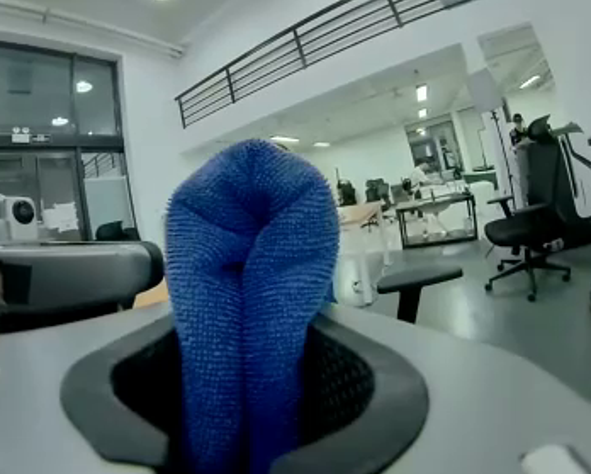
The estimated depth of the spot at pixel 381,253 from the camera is 3.59 m.
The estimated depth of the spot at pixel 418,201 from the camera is 3.41 m.
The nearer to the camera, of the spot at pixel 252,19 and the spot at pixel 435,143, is the spot at pixel 252,19.
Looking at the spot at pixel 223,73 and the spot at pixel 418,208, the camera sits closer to the spot at pixel 418,208.
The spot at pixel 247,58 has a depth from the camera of 3.79 m.
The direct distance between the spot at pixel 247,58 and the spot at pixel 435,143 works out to 5.35 m.
